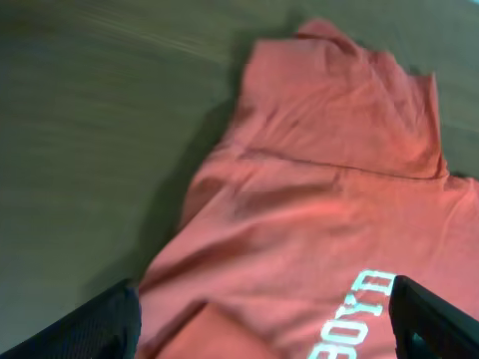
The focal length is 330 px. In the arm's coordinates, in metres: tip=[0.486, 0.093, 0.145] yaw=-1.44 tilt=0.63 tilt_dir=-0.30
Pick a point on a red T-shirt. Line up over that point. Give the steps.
Red T-shirt: pixel (329, 208)
Where the gripper would land: (206, 245)
Error right in the picture ≈ 0.105 m
Error up in the picture ≈ 0.030 m
Picture right, in the arm's axes = (cos(yaw), sin(yaw)) = (cos(-1.44), sin(-1.44)) = (0.130, -0.991)
Picture up, in the arm's axes = (-sin(yaw), cos(yaw)) = (0.991, 0.130)
Move = error right × picture right + error up × picture up = 0.105 × (0.130, -0.991) + 0.030 × (0.991, 0.130) = (0.043, -0.100) m
Goal = tip + move = (0.486, 0.093) + (0.043, -0.100) = (0.529, -0.007) m
Distance to move = √(0.043² + (-0.100)²) = 0.109 m
Lined up before moving (within 0.02 m)? 0.109 ≥ 0.02, so no
